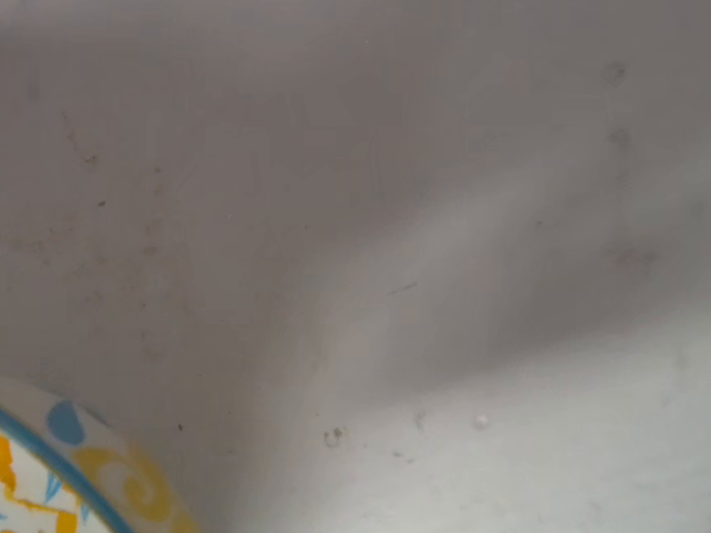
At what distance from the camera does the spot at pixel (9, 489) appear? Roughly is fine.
I'd say 14 cm.
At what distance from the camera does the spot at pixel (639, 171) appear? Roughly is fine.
I'd say 12 cm.
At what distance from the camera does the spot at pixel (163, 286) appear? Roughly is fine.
I'd say 14 cm.
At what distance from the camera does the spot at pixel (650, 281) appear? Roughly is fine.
I'd say 12 cm.
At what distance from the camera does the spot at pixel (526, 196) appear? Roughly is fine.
I'd say 12 cm.
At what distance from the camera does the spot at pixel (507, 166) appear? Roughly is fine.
I'd say 12 cm.
